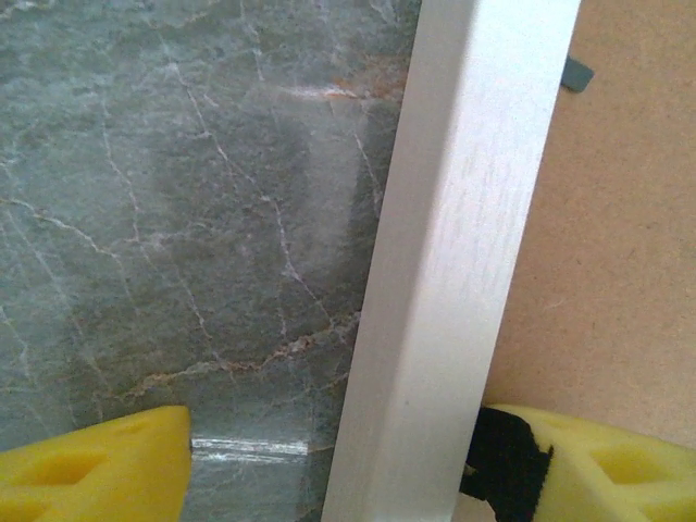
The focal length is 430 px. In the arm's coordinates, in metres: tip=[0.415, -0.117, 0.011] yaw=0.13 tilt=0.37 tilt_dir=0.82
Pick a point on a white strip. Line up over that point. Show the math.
White strip: pixel (489, 57)
Going straight down, the gripper lands at: (348, 420)
Offset right in the picture ≈ 0.020 m
Offset up in the picture ≈ 0.070 m
Picture right, in the arm's axes = (cos(yaw), sin(yaw)) = (cos(0.13), sin(0.13)) = (0.992, 0.130)
Picture up, in the arm's axes = (-sin(yaw), cos(yaw)) = (-0.130, 0.992)
Move = offset right × picture right + offset up × picture up = 0.020 × (0.992, 0.130) + 0.070 × (-0.130, 0.992) = (0.011, 0.072) m
Target = tip + move = (0.415, -0.117) + (0.011, 0.072) = (0.426, -0.045) m
Distance to move = √(0.011² + 0.072²) = 0.073 m
Lined up to begin with (within 0.02 m)? 0.073 ≥ 0.02, so no
